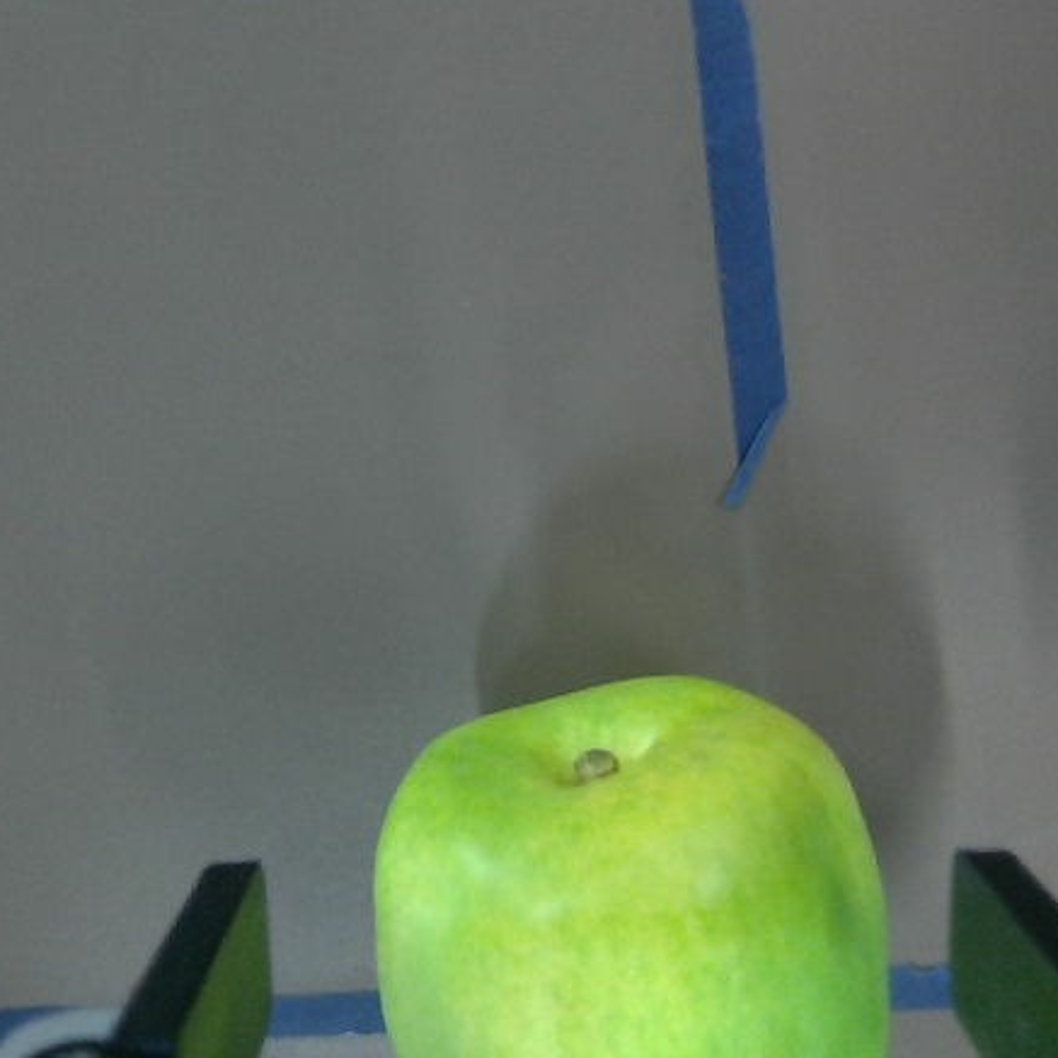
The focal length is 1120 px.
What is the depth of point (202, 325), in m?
0.214
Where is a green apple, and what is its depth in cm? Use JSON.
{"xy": [623, 870], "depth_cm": 16.3}
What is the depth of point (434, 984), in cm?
16.9
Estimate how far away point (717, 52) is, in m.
0.192
